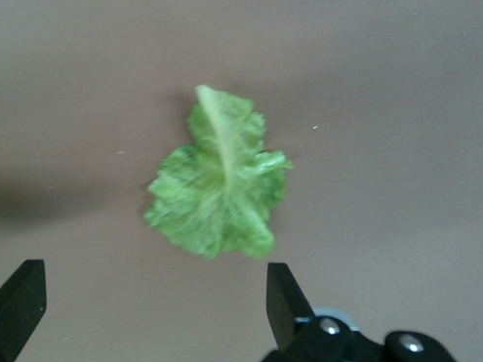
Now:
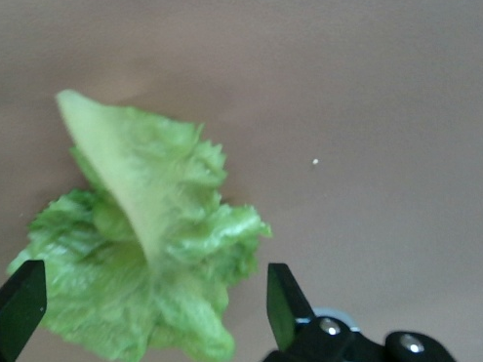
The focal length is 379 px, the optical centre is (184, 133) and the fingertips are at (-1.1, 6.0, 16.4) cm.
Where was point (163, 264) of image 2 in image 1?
[233, 181]
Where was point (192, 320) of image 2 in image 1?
[248, 220]
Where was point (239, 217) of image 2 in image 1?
[273, 156]
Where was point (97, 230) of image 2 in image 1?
[195, 167]
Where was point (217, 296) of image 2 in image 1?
[262, 212]
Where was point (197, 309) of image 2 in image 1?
[251, 214]
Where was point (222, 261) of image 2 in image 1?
[264, 191]
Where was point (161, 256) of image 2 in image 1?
[233, 174]
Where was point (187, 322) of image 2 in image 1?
[245, 221]
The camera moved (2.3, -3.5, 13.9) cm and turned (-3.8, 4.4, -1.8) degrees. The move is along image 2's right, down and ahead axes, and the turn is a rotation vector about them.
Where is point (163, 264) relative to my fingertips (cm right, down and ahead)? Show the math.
In image 1: (233, 181)
Lens distortion: small
With the camera's turn undone = (233, 181) rotated by (3.8, -4.4, 1.8) degrees = (202, 156)
Disparity in y = 156 - 264 = -108 px
Pixels from centre = 156 - 133 = 23 px
Depth = (focal length · move down - pixels from centre · move ahead) / disparity = (379 · (-3.5) - 23 · 13.9) / (-108) = (-1326.5 - 319.7) / (-108) = -1646.2 / (-108) = 15.2 cm
Right of the camera = (x - centre x) · depth / focal length = (163 - 184) · 15.2 / 379 = -0.8 cm
Down from the camera = (y - centre y) · depth / focal length = (264 - 133) · 15.2 / 379 = 5.3 cm
From the fingertips = (right, down, depth) - fingertips = (-0.8, 5.3, 15.2) - (-1.1, 6.0, 16.4) = (0.3, -0.7, -1.2) cm
Between the fingers? yes
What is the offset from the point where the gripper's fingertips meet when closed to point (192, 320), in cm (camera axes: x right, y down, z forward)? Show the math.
In image 1: (248, 220)
Lens distortion: small
With the camera's turn undone = (248, 220) rotated by (3.8, -4.4, 1.8) degrees = (215, 195)
Disparity in y = 195 - 320 = -125 px
Pixels from centre = 195 - 133 = 62 px
Depth = (focal length · move down - pixels from centre · move ahead) / disparity = (379 · (-3.5) - 62 · 13.9) / (-125) = (-1326.5 - 861.8) / (-125) = -2188.3 / (-125) = 17.5 cm
Right of the camera = (x - centre x) · depth / focal length = (192 - 184) · 17.5 / 379 = 0.4 cm
Down from the camera = (y - centre y) · depth / focal length = (320 - 133) · 17.5 / 379 = 8.6 cm
From the fingertips = (right, down, depth) - fingertips = (0.4, 8.6, 17.5) - (-1.1, 6.0, 16.4) = (1.5, 2.6, 1.1) cm
Between the fingers? no
